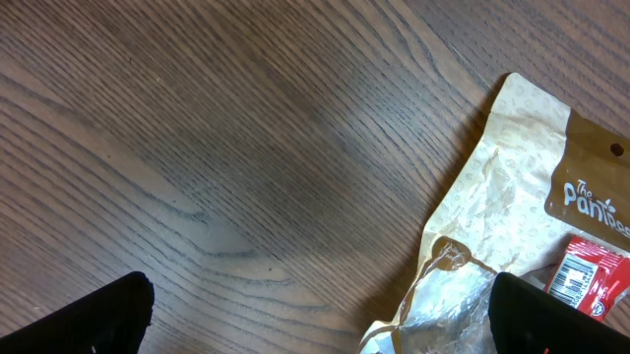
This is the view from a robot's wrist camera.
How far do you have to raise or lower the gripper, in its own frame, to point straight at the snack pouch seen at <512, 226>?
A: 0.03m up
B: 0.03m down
B
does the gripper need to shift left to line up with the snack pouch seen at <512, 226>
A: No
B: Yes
A
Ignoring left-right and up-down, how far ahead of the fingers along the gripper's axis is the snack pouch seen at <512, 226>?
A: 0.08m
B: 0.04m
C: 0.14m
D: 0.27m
A
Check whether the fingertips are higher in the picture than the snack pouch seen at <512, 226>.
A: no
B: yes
A
